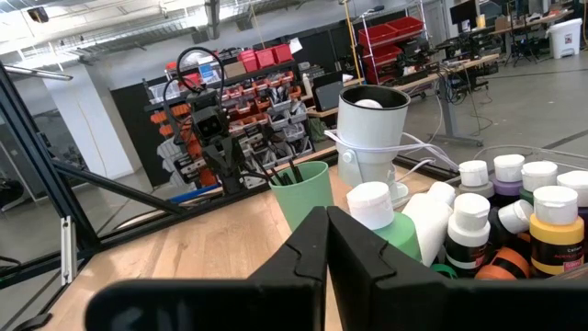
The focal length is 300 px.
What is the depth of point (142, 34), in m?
4.373
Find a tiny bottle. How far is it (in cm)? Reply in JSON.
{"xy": [556, 229], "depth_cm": 23.6}
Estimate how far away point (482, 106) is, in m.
3.810
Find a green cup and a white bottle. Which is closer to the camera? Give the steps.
Green cup: at (307, 194), depth ≈ 38.9 cm
White bottle: at (469, 229), depth ≈ 26.7 cm
Comparison: 26.7 < 38.9
Closer to the camera: white bottle
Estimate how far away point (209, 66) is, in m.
2.207
